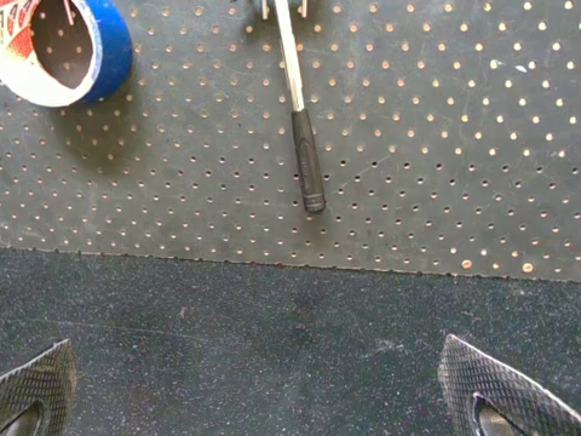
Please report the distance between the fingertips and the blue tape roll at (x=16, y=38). Approximately 0.314 m.
